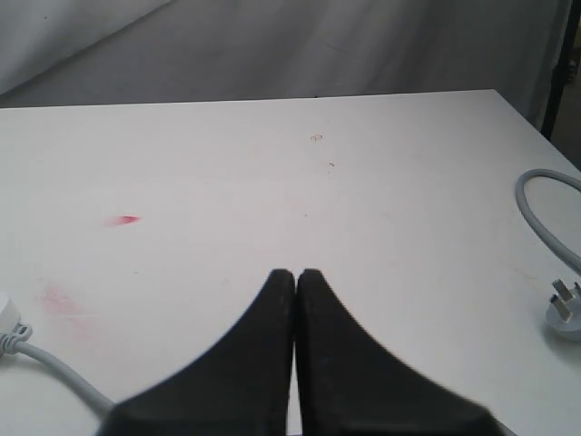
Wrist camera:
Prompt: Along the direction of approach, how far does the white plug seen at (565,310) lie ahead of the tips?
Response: 14.4 cm

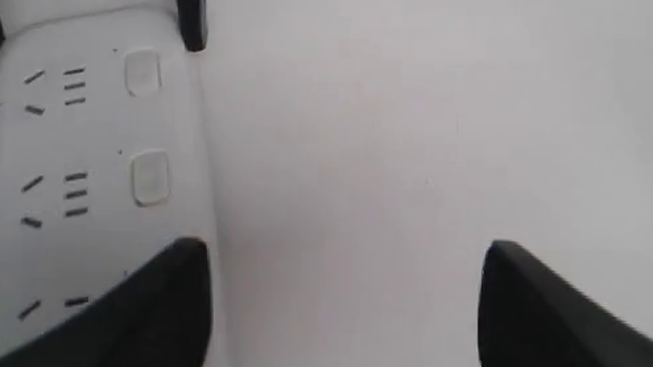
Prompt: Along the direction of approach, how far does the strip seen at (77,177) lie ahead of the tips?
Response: 10.2 cm

